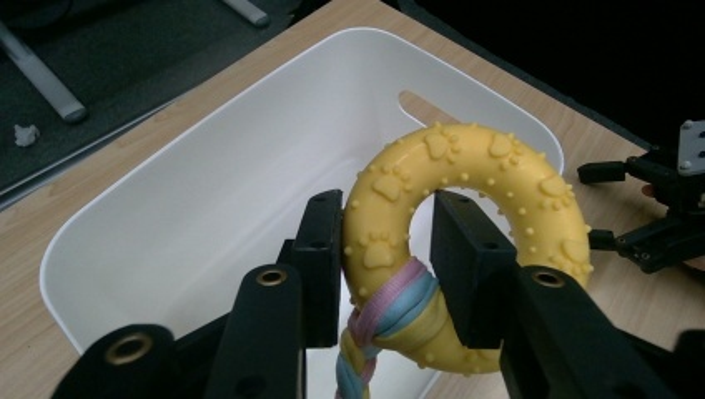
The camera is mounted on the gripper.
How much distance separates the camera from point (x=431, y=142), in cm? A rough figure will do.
8 centimetres.

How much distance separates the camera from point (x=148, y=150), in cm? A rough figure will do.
37 centimetres.

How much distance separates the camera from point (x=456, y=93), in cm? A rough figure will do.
26 centimetres.

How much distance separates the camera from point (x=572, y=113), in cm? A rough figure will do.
44 centimetres.

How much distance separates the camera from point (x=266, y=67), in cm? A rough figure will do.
44 centimetres.

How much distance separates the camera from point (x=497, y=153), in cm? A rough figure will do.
8 centimetres.

